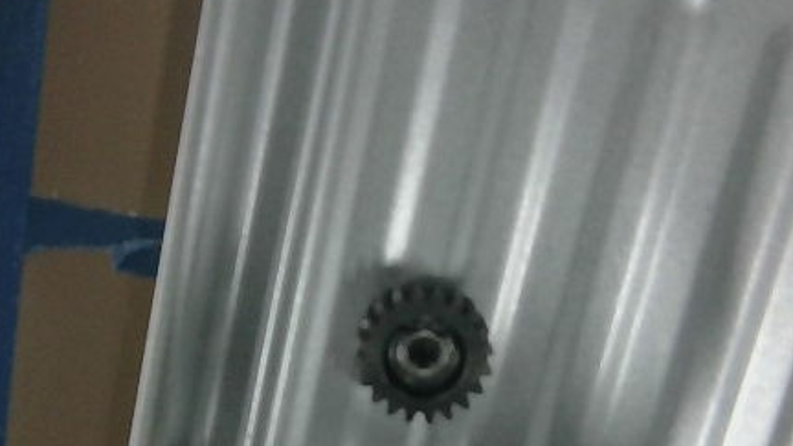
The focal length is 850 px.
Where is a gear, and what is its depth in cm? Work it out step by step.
Location: (423, 333)
Opposite edges: (424, 279), (424, 415)
Size in pixels = 415 - 279 = 136 px
Actual size: about 2.2 cm
Distance = focal length * actual size / size in pixels = 850 * 2.2 / 136 = 13.8 cm
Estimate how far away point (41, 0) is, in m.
0.137
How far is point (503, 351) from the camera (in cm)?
14.4
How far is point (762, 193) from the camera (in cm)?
13.8
